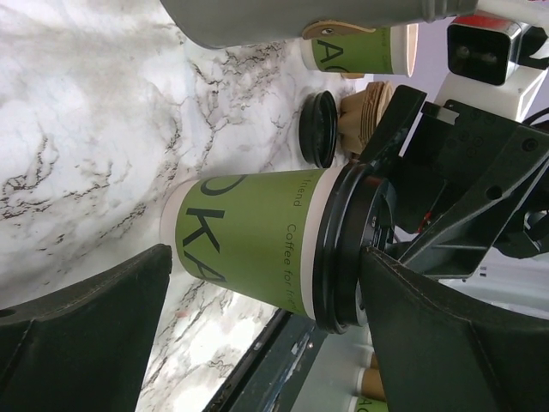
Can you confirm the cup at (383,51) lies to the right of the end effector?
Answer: yes
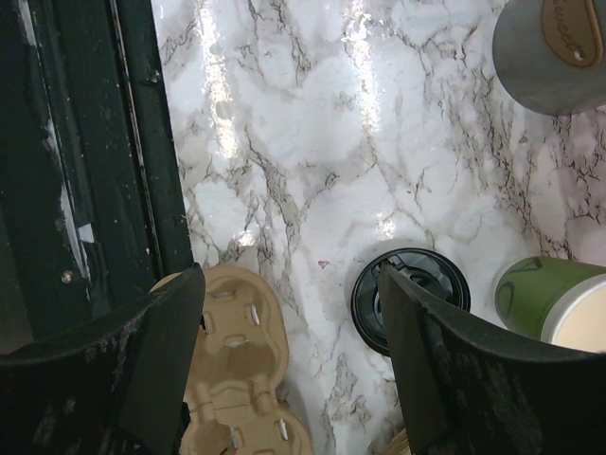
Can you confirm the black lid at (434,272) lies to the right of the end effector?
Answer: yes
